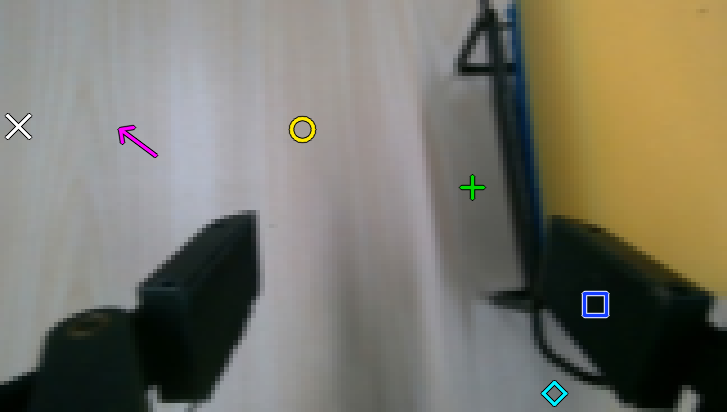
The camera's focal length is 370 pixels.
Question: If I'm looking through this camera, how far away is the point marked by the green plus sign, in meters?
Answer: Estimated at 0.165 metres.

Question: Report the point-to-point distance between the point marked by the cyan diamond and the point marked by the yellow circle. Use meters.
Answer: Approximately 0.154 metres.

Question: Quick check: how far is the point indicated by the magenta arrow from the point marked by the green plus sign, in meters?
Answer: 0.156 metres

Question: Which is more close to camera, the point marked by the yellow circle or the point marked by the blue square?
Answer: That would be the point marked by the blue square.

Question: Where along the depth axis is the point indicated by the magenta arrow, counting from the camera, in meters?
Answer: I'd say 0.160 metres.

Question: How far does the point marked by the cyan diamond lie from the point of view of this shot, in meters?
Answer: 0.153 metres from the camera.

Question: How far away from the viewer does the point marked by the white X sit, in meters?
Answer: I'd estimate 0.158 metres.

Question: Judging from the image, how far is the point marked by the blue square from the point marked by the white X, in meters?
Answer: approx 0.218 metres

